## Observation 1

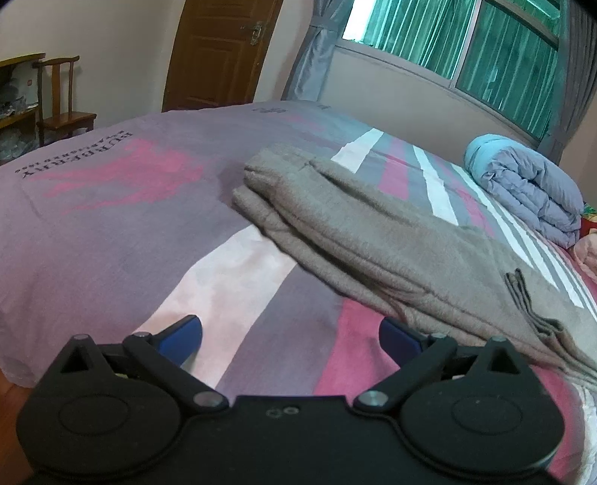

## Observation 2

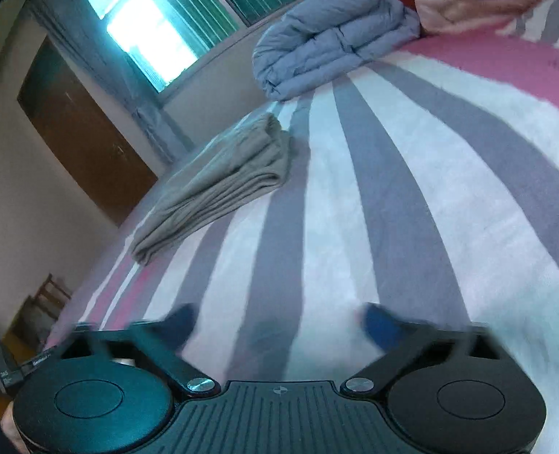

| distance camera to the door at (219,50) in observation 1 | 5.1 ft. |
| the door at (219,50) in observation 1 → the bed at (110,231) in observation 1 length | 6.4 ft. |
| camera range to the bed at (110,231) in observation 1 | 0.5 ft. |
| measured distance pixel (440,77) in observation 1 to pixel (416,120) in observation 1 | 1.1 ft. |
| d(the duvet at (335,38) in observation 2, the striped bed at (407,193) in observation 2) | 2.4 ft. |
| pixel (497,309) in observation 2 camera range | 0.3 ft. |
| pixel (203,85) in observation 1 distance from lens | 5.6 ft. |
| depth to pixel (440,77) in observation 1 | 4.4 ft. |
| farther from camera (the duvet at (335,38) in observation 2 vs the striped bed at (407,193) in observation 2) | The duvet. |
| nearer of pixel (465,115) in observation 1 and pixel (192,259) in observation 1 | Pixel (192,259) in observation 1. |
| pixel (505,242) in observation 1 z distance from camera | 1.4 ft. |
